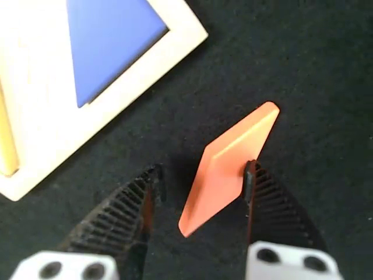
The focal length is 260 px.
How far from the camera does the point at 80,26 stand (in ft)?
0.324

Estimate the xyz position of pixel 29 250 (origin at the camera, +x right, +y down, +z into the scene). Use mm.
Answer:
(-91, 68, 156)

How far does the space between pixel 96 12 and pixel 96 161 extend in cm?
6.6

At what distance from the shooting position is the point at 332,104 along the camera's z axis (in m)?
0.114

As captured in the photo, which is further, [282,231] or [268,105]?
[268,105]

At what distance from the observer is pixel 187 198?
0.444 ft

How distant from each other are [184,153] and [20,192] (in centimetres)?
8.4

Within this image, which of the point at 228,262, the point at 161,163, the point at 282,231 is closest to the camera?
the point at 282,231

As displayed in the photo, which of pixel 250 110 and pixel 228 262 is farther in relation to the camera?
pixel 228 262

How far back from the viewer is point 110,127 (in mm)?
119

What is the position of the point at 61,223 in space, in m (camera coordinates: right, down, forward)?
(-0.067, 0.048, 0.146)

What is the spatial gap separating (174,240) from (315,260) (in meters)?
0.091

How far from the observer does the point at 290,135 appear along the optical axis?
121 millimetres

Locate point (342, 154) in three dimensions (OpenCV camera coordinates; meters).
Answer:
(0.075, 0.009, 0.125)

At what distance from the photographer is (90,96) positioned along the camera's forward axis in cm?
11.1

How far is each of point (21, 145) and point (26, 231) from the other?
5.8cm

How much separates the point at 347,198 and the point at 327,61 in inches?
2.91

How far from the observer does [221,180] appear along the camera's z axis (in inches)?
4.89

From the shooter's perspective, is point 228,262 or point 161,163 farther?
point 228,262

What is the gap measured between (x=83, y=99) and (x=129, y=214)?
2.04 inches

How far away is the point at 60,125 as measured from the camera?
11.7cm

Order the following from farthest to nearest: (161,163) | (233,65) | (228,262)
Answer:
(228,262)
(161,163)
(233,65)

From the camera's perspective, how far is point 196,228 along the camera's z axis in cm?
14.7
